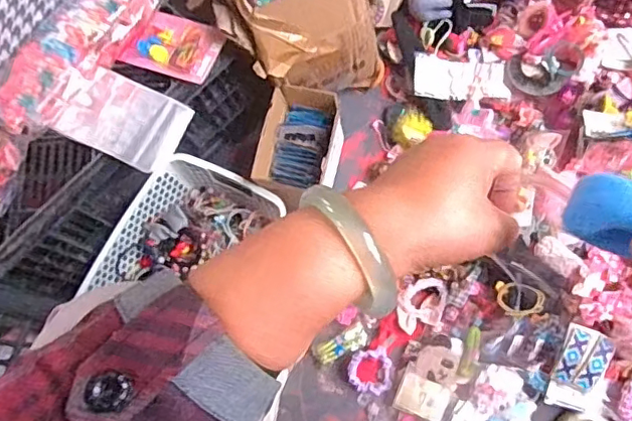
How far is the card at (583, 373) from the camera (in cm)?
72.0
